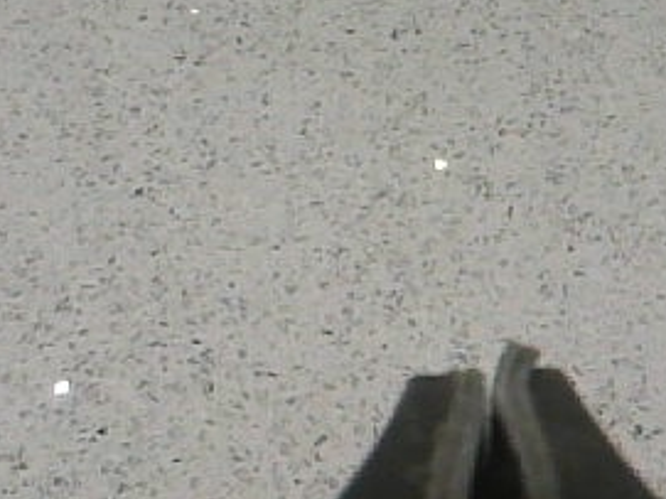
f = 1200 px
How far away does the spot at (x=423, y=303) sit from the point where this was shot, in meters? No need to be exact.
0.32 meters.
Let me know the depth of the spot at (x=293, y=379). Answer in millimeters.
311 millimeters.
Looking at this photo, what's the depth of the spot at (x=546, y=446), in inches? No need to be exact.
4 inches.
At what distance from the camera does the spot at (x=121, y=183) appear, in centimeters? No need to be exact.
35 centimeters.
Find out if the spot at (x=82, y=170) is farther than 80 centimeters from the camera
No.
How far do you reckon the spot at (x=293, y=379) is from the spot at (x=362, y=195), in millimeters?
57 millimeters.
